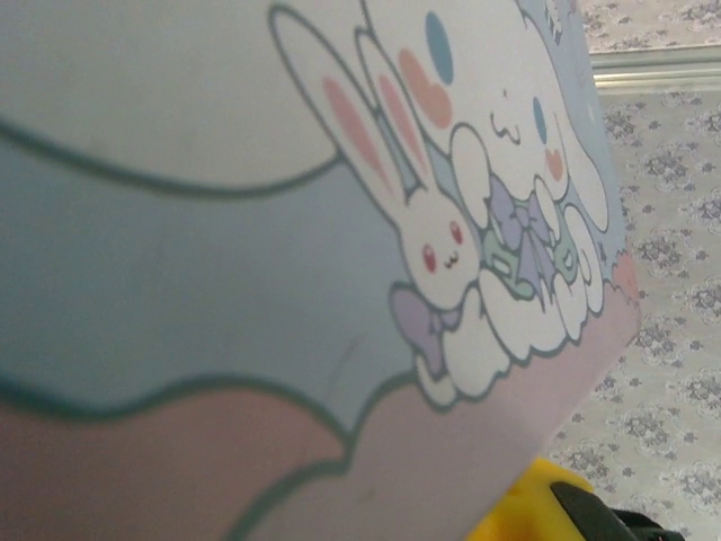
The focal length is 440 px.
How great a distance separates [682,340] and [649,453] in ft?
0.495

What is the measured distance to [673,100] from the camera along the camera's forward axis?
59.2 centimetres

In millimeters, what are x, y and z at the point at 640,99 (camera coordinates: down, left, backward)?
(-237, -380, -605)

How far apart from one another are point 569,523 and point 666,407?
63.9cm

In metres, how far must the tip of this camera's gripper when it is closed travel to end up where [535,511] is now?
0.042

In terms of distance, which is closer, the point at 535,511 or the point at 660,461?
the point at 535,511

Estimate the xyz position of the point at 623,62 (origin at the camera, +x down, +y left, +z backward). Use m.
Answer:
(-0.283, -0.350, -0.594)

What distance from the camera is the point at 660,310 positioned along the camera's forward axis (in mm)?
573

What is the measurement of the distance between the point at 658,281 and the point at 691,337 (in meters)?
0.080

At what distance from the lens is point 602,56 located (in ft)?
1.962

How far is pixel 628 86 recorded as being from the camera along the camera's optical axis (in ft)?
1.988

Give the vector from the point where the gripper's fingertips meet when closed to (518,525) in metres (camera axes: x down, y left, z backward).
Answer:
(-0.004, -0.017, 0.039)

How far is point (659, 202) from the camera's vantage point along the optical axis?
586 mm

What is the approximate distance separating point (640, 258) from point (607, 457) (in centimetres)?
26.6

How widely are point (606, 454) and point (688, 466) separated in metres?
0.092

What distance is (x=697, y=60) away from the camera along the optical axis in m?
0.567

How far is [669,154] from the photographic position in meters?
0.588

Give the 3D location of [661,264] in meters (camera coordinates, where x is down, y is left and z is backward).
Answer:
(-0.009, -0.391, -0.578)

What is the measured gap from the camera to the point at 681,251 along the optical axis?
1.878 feet

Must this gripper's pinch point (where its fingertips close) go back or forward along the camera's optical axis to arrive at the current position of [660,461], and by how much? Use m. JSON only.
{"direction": "forward", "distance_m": 0.464}

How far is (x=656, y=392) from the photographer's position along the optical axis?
566 mm

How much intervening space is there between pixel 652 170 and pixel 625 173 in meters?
0.033
